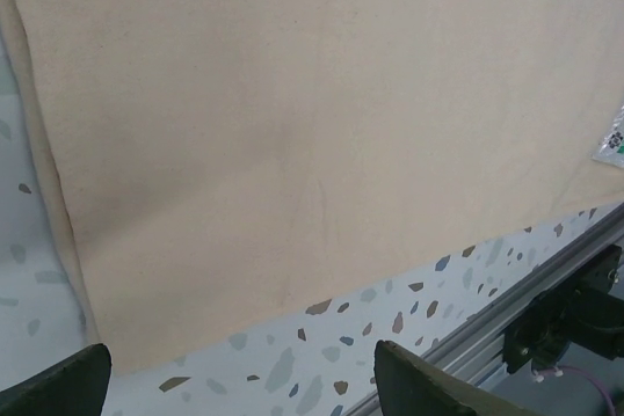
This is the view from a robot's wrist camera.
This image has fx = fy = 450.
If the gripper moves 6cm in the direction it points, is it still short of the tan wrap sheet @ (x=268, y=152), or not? yep
